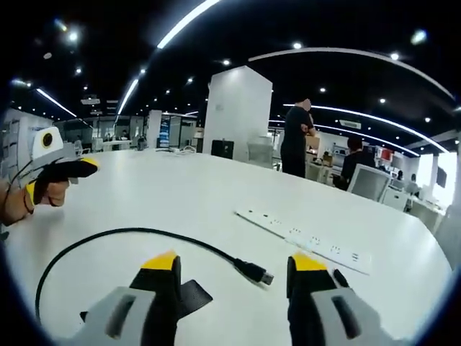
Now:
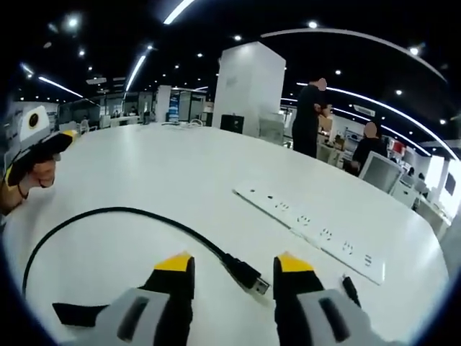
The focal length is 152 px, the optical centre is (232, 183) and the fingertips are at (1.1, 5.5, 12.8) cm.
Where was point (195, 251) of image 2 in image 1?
[209, 260]
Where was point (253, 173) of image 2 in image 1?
[248, 195]
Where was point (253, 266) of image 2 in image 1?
[259, 264]
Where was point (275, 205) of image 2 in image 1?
[270, 221]
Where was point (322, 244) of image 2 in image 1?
[312, 248]
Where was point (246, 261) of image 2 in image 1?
[252, 262]
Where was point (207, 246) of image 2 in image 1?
[219, 255]
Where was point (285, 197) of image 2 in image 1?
[278, 214]
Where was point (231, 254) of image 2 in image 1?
[240, 258]
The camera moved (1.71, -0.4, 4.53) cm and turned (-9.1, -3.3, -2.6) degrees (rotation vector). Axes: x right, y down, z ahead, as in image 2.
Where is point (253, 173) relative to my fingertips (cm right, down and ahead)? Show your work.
In image 1: (248, 195)
Lens distortion: small
Corrected for the turn = (248, 195) rotated by (9.1, 3.3, 2.6) degrees = (257, 172)
Parallax in x = 257 - 253 = 4 px, too small to triangulate
Depth: about 36.2 cm
Right of the camera: about 5.2 cm
Down from the camera: about -2.5 cm
From the fingertips = (right, down, depth) - fingertips = (5.2, -2.5, 36.2) - (1.1, 5.5, 12.8) = (4.1, -8.0, 23.4) cm
Between the fingers? no
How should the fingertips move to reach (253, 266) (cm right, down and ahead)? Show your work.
In image 1: (259, 264)
Lens distortion: too large to triangulate
Depth: about 13.5 cm
Right of the camera: about 2.1 cm
Down from the camera: about 8.2 cm
From the fingertips = (right, down, depth) - fingertips = (2.1, 8.2, 13.5) - (1.1, 5.5, 12.8) = (1.0, 2.7, 0.7) cm
Between the fingers? no
